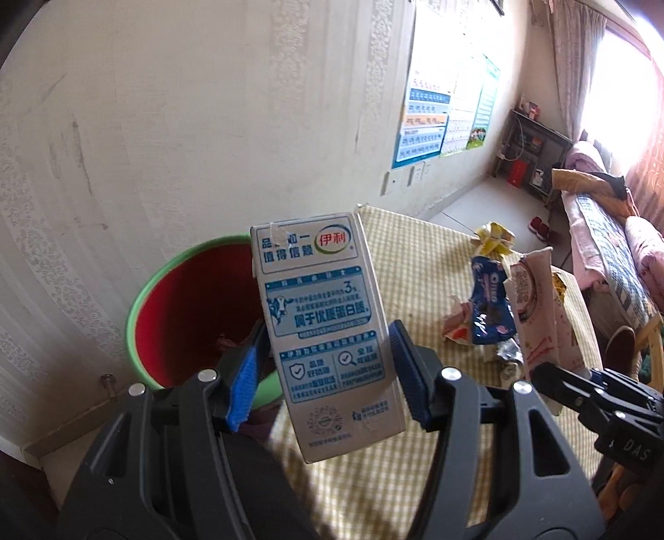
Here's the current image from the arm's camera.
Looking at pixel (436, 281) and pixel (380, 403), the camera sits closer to pixel (380, 403).
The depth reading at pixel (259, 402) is 21.1 cm.
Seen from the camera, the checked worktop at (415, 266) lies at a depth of 38.8 cm.
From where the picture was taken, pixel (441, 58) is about 62.0 cm away.
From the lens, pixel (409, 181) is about 94.0 cm away.
